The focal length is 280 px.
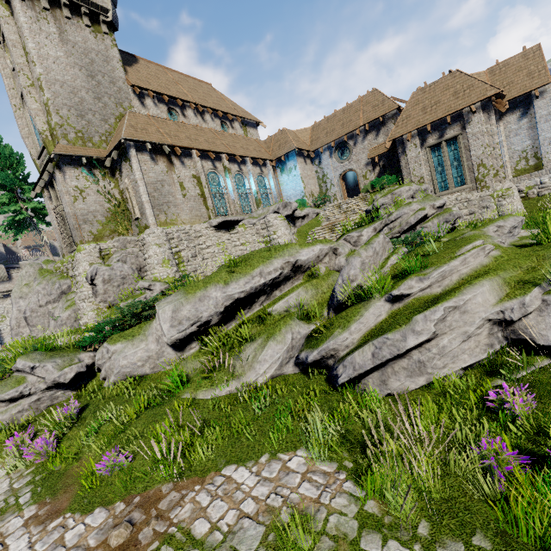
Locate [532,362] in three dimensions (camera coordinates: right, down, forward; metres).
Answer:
(5.00, 1.70, 5.36)

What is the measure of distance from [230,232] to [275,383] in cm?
1498

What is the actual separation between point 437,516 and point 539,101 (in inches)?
1022

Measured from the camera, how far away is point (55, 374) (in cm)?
895

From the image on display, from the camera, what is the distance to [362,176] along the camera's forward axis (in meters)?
26.5

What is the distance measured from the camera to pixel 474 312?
226 inches

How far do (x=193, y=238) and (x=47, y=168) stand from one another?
988 centimetres

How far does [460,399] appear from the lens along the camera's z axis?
5.21 meters

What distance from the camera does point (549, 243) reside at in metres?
6.60

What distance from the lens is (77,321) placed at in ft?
54.4

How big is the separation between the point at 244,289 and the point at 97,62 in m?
22.6

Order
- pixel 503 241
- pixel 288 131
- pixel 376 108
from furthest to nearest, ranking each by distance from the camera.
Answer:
pixel 288 131 → pixel 376 108 → pixel 503 241

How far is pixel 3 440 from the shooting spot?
8102 millimetres

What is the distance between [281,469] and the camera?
193 inches

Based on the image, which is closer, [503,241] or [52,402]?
[503,241]

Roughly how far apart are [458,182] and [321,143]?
1368 cm

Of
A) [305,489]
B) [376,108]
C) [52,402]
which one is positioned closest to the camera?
[305,489]

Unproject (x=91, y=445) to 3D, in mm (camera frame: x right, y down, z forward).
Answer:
(-4582, 4238, 6867)

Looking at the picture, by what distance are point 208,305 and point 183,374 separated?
7.56 ft

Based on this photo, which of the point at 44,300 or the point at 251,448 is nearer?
the point at 251,448

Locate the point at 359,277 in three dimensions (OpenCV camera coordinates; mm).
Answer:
(2485, 64, 8156)

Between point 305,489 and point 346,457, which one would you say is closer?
point 305,489

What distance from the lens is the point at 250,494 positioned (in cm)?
455
